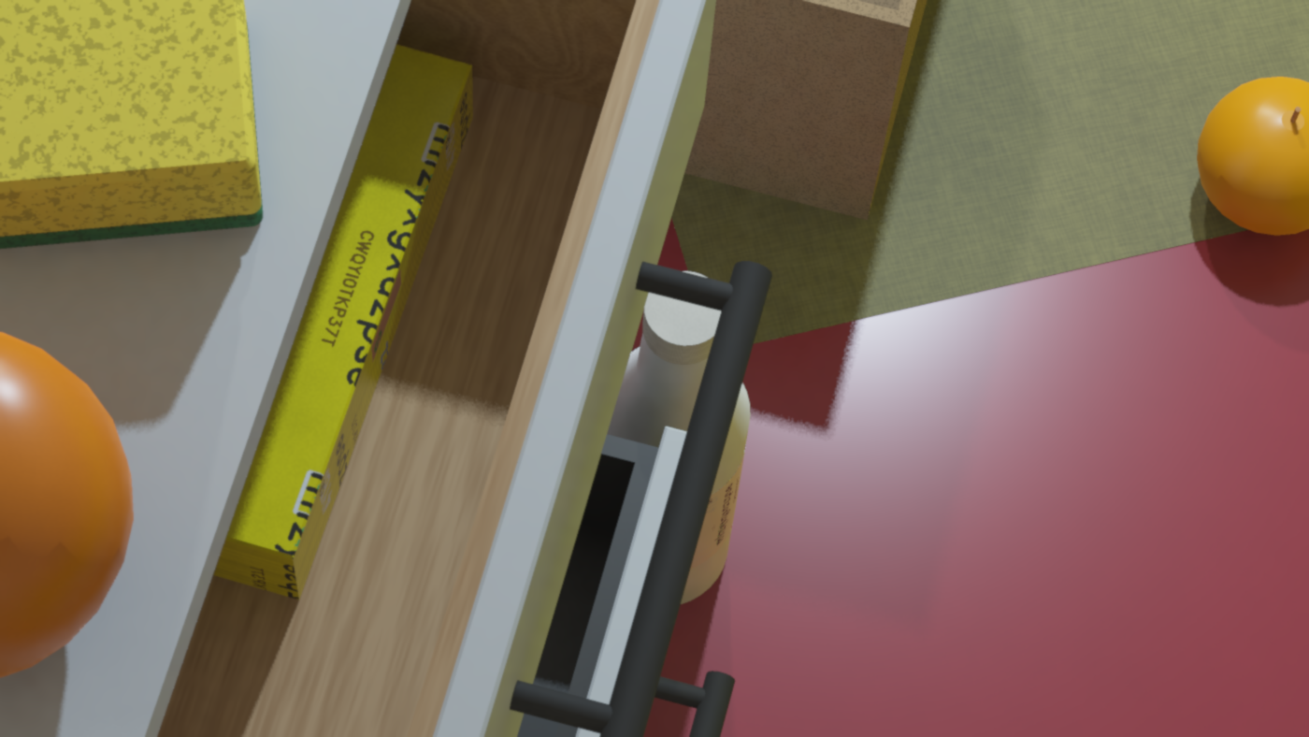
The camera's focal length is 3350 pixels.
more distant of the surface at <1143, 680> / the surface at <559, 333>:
The surface at <1143, 680>
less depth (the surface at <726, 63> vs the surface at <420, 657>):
The surface at <420, 657>
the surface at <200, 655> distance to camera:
0.9 meters
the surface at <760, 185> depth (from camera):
1.5 meters
